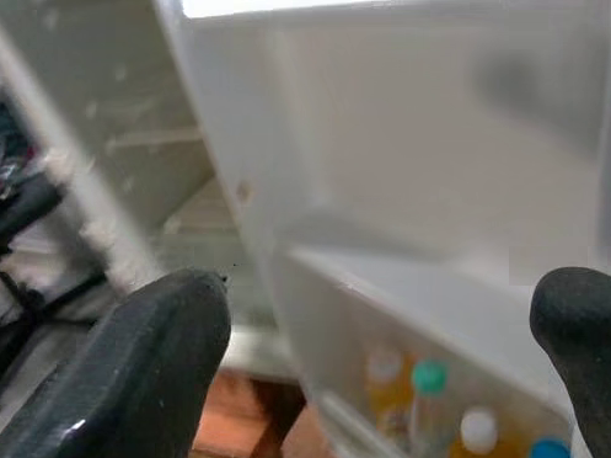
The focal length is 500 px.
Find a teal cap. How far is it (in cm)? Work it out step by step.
Location: (429, 376)
Opposite edges: (412, 377), (445, 377)
Apparent size = 445 - 412 = 33 px
Actual size: about 3.0 cm
Depth = focal length * actual size / apparent size = 500 * 3.0 / 33 = 45.5 cm
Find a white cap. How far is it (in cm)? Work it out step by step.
Location: (478, 425)
Opposite edges: (478, 408), (478, 453)
Apparent size = 453 - 408 = 45 px
Actual size: about 3.6 cm
Depth = focal length * actual size / apparent size = 500 * 3.6 / 45 = 40.0 cm
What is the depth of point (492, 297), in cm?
34.6
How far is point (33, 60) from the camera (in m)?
0.667
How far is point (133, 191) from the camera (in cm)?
82.6
